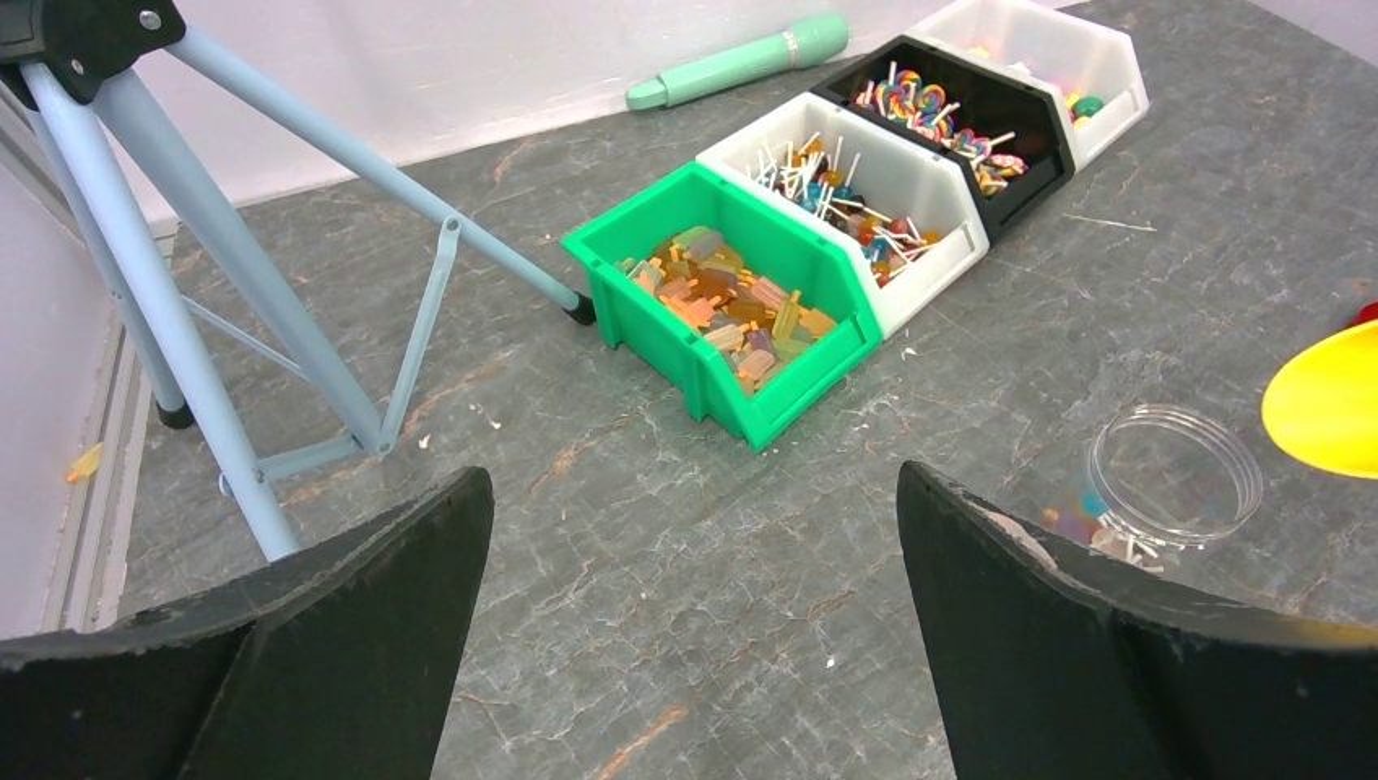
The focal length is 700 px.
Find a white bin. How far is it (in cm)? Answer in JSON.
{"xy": [910, 186], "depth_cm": 51.1}
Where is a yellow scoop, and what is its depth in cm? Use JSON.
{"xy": [1323, 389], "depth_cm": 25.2}
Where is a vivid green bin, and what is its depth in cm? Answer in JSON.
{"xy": [691, 199], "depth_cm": 50.1}
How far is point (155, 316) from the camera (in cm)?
24.5
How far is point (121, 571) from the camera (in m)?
0.419
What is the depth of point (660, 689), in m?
0.361
